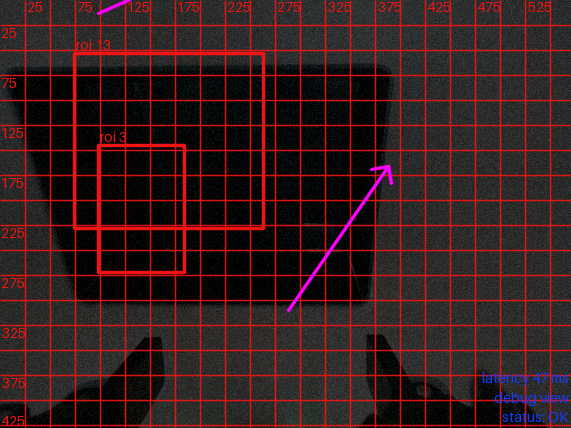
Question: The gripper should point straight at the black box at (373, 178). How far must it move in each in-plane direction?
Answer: Move 4.0 inches right and 2.9 inches up to align with the black box at (373, 178).

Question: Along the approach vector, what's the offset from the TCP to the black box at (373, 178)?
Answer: 7.9 inches along the approach axis.

